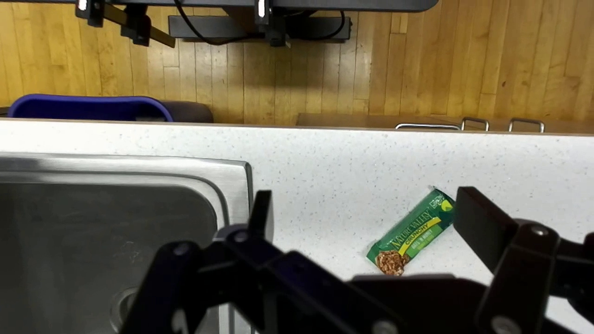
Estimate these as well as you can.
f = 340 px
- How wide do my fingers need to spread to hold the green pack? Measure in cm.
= 4.3
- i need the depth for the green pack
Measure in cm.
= 42.1
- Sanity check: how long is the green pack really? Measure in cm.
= 12.5
